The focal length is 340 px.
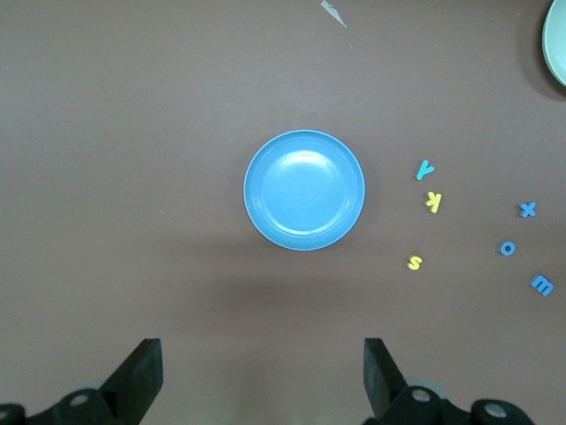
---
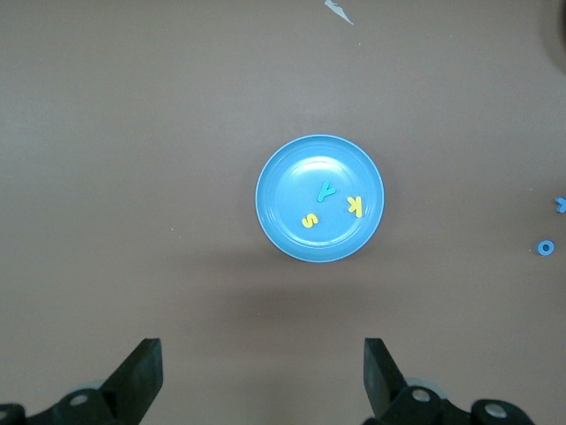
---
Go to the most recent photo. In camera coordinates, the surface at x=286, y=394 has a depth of 0.595 m.
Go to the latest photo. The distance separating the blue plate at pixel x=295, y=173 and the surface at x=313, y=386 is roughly 0.366 m.
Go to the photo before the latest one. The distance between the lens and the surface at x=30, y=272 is 0.604 m.
